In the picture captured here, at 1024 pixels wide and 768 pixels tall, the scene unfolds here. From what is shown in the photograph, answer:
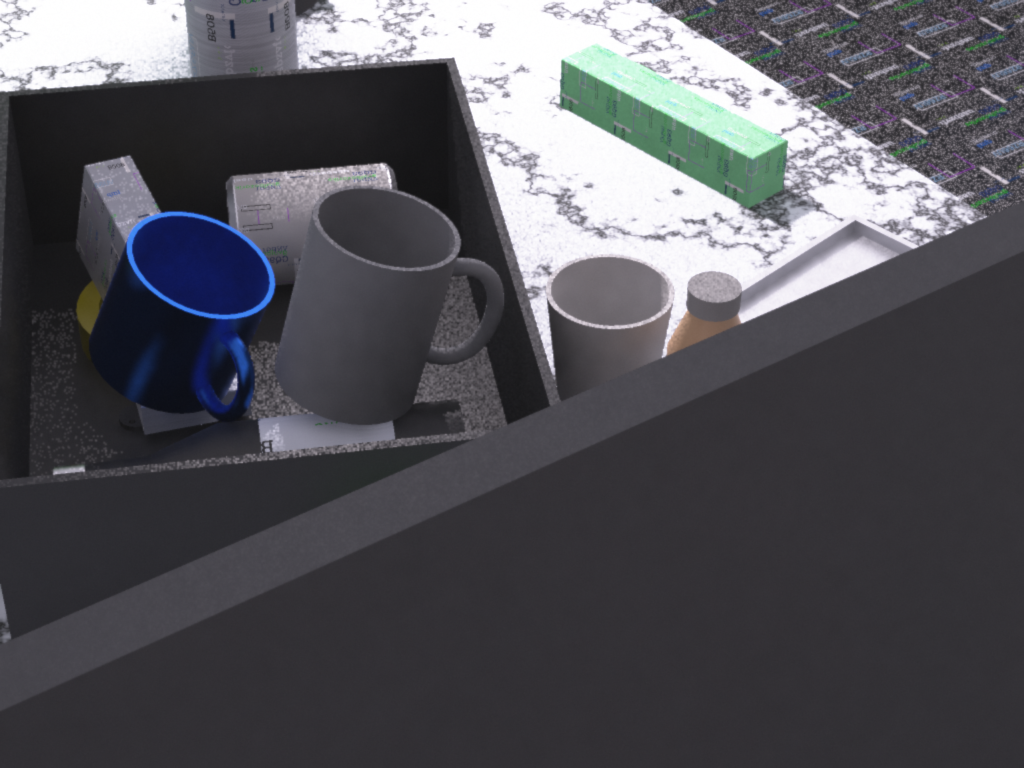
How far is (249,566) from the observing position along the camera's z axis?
1.687ft

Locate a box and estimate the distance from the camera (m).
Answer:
[674, 124], 1.472 m

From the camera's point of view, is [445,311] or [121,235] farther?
[445,311]

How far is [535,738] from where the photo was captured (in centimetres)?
61.1

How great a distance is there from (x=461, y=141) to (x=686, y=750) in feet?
2.399

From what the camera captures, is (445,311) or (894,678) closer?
(894,678)

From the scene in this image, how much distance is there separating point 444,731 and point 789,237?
0.891 metres

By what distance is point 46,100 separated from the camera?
133.7 centimetres

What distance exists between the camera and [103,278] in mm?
1300

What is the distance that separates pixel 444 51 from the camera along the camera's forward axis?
1.628 m

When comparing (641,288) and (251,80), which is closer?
(641,288)

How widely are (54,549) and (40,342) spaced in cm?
29.0

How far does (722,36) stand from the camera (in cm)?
327.6

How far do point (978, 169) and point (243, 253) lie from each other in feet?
6.453

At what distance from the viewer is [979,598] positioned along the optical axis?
73.0 centimetres

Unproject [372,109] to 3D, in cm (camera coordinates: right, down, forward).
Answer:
(-9.4, -18.6, 138.3)

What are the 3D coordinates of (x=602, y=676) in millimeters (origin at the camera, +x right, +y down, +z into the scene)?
(27, 88, 615)

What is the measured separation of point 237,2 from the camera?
4.534ft
